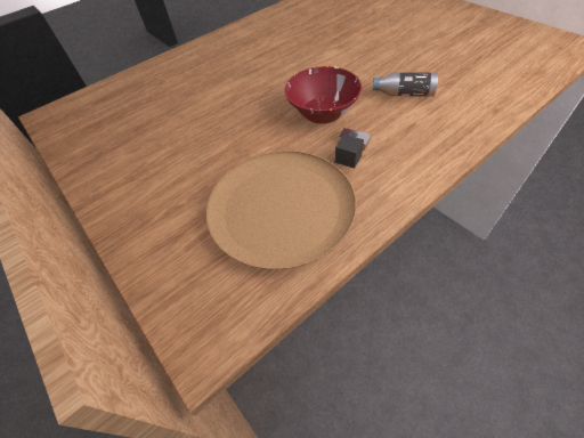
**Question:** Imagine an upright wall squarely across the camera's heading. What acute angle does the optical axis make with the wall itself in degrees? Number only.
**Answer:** 37

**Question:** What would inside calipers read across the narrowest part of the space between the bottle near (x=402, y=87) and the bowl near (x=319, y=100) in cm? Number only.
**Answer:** 5.2

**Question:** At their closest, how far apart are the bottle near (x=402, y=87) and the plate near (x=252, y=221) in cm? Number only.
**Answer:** 25.8

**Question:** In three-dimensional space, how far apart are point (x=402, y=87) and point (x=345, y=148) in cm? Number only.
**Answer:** 25.3

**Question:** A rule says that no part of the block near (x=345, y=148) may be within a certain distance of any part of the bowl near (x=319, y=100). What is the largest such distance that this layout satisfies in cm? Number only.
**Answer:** 5.8

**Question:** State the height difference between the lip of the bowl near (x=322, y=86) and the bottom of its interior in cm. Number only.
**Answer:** 5.8

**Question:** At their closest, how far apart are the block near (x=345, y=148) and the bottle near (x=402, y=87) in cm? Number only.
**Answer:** 19.8

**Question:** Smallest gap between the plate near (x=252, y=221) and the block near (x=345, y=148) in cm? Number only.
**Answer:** 2.2

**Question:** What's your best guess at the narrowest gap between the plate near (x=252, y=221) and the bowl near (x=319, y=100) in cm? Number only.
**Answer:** 9.1

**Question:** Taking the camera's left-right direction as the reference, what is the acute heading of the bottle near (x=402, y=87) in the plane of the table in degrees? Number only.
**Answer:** 8

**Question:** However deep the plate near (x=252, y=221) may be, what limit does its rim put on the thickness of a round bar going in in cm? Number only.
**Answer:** 27.0

